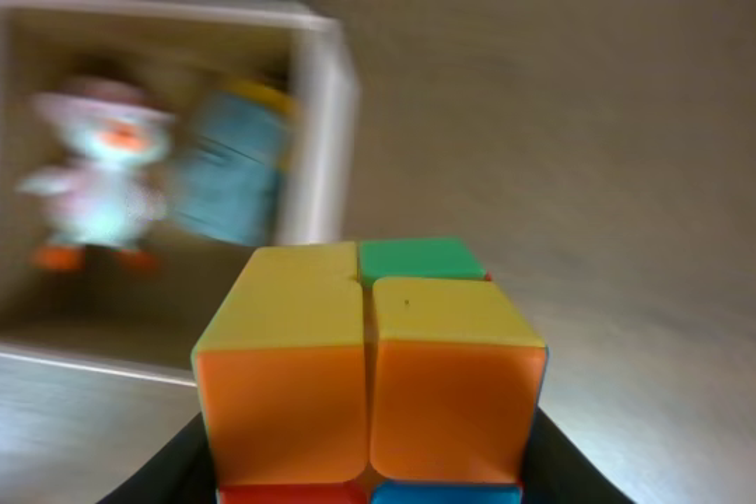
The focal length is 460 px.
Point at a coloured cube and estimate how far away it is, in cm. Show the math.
Pixel: (461, 359)
Opposite edges: (374, 379), (541, 381)
Apparent span = √((541 - 374)² + (381 - 379)²) = 167 px
Actual span ≈ 2.5 cm
Depth = focal length · actual span / apparent span = 460 · 2.5 / 167 = 6.9 cm
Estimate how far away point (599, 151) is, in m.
0.298
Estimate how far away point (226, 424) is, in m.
0.069
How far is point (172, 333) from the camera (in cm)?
31.1
